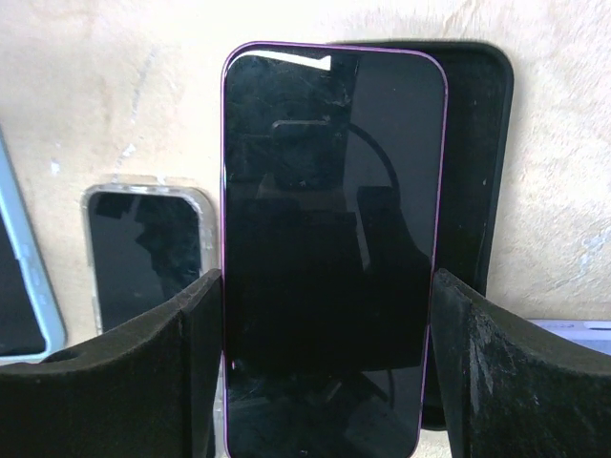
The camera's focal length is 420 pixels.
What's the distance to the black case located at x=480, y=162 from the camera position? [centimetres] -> about 14.0 cm
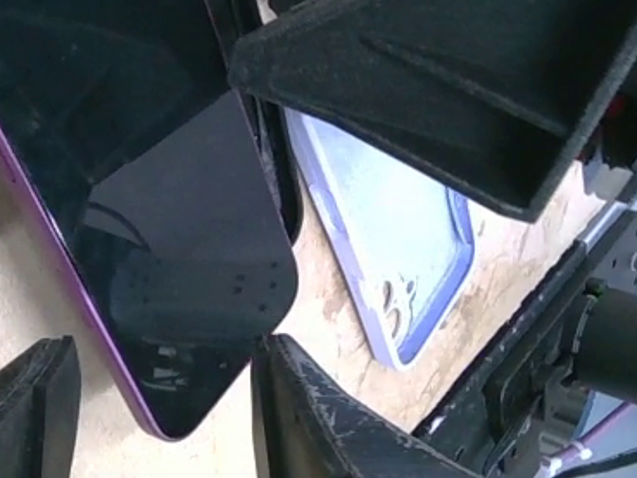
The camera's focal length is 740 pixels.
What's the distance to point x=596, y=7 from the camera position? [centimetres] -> about 15.4 cm
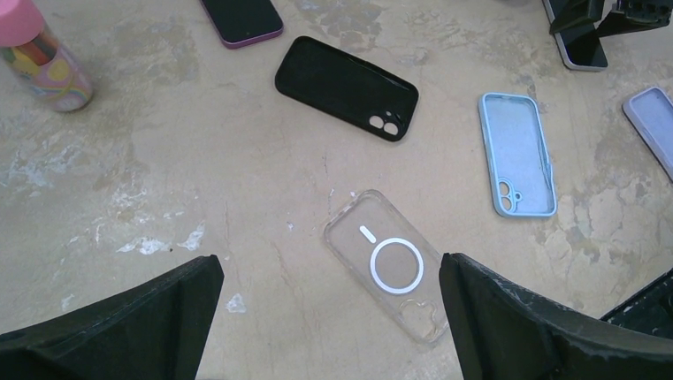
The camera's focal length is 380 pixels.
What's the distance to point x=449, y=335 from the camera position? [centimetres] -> about 35.8 cm
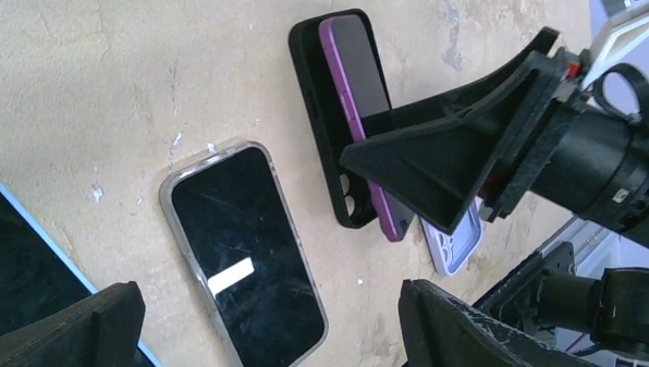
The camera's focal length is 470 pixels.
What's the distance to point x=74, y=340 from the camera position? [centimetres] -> about 9.7 cm
